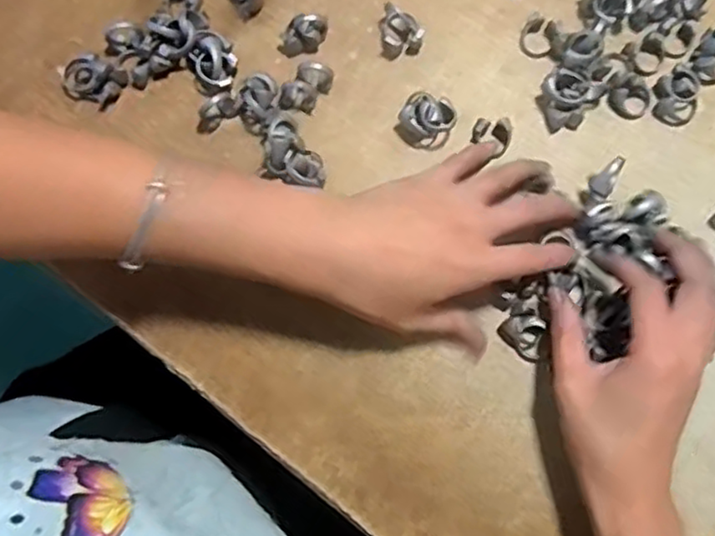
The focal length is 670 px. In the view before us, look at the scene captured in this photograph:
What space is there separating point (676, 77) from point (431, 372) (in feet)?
0.754

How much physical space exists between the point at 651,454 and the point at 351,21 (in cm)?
29.7

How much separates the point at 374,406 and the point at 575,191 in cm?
17.2

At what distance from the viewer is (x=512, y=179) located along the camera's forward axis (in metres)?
0.370

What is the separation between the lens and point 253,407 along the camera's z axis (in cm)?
39.1

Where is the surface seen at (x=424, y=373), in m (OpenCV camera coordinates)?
(0.040, 0.058, 0.389)

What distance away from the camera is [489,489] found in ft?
1.254

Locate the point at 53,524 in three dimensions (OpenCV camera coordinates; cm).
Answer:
(-10.0, 8.4, 23.9)

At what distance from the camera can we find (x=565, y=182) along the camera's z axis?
393 millimetres

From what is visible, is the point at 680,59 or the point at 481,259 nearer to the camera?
the point at 481,259

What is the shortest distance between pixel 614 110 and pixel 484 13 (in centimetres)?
10.1

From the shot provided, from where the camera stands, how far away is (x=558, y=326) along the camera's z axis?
1.179ft

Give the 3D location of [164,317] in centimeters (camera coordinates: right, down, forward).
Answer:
(-11.1, 2.7, 40.2)

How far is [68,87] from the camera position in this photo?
0.409m

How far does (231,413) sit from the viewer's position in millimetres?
390

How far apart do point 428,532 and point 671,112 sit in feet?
0.925

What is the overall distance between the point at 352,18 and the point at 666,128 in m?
0.207

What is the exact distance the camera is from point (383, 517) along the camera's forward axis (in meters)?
0.383

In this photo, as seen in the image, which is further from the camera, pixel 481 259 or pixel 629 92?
pixel 629 92

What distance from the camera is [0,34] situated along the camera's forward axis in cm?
41.7
